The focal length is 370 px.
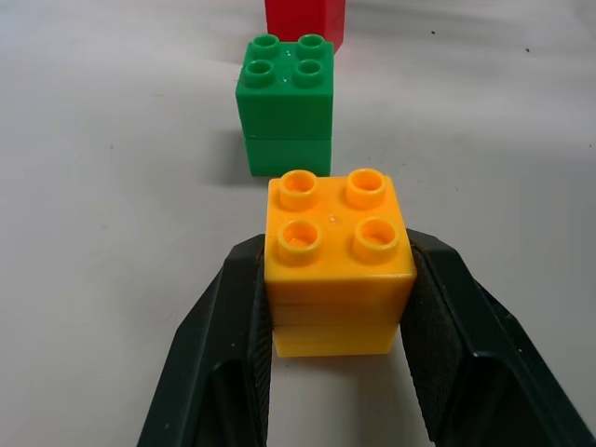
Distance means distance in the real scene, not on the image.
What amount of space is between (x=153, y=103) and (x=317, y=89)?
0.095 metres

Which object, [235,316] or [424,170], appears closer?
[235,316]

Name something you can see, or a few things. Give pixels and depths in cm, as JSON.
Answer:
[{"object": "yellow-orange cube", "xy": [338, 262], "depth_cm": 7.6}, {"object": "red cube", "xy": [305, 20], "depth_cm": 16.1}, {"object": "green cube", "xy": [284, 108], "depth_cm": 11.7}]

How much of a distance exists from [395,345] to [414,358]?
1.3cm

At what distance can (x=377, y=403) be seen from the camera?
8.9cm

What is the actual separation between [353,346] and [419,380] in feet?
0.064

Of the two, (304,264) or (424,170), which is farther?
(424,170)

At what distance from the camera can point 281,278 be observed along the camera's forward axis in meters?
0.074

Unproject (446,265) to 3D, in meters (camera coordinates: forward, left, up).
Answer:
(0.073, -0.029, -0.008)

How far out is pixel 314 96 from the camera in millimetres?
113

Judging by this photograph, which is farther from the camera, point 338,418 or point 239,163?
point 239,163

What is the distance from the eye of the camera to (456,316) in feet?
0.204

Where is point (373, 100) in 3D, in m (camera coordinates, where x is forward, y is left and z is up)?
(0.168, -0.035, 0.057)

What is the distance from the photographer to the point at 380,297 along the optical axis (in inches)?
3.11

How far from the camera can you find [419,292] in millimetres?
76

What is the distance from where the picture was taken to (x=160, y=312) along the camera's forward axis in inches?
4.28

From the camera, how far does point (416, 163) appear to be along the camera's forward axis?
14.3 cm

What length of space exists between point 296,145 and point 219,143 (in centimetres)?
4.1
